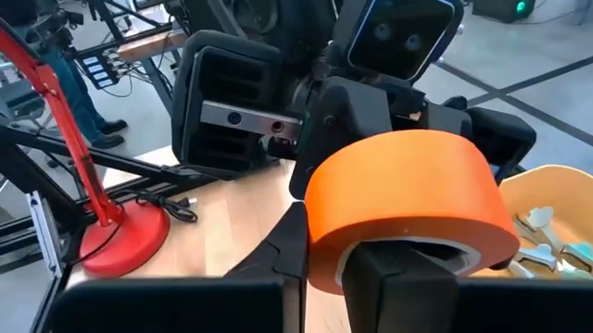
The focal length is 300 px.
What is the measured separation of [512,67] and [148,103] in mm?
2984

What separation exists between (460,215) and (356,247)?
0.03 metres

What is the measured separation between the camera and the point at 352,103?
121 millimetres

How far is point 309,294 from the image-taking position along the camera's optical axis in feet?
1.29

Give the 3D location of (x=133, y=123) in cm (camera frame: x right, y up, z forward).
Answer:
(-133.3, 34.1, 247.6)

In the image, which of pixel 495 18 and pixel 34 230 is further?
pixel 495 18

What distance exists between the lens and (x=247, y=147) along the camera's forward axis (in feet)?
0.50

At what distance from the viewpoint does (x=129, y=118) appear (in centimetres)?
256.1

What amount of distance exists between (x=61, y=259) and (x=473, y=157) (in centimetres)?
64.2

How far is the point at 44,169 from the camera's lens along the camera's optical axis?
53.4 centimetres

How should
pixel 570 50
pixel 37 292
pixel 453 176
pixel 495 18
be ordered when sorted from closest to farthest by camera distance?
pixel 453 176
pixel 37 292
pixel 570 50
pixel 495 18

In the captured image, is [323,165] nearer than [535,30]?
Yes

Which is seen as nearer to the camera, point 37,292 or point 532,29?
point 37,292

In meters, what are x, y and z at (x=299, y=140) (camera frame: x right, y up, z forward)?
(0.002, 0.012, 0.144)

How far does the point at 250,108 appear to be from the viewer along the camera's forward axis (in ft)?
0.45

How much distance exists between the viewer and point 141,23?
71.54 inches

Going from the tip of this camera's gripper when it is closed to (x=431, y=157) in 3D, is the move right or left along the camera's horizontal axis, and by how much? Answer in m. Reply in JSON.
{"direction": "right", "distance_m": 0.024}

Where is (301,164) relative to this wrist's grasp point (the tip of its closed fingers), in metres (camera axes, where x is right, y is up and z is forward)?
(-0.008, 0.019, 0.027)

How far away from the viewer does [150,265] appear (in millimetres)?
480

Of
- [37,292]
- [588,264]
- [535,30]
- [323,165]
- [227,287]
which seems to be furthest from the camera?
[535,30]

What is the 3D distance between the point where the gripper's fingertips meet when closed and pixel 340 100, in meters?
0.05

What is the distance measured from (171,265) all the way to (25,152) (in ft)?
0.99

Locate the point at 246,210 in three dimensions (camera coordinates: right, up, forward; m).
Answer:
(-0.084, -0.080, 0.528)

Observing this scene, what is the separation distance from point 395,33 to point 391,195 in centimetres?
11.3

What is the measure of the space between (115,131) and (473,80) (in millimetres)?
2784

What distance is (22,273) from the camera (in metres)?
0.52

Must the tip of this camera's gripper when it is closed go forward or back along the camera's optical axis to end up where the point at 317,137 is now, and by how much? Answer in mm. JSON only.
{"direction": "forward", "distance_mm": 22}
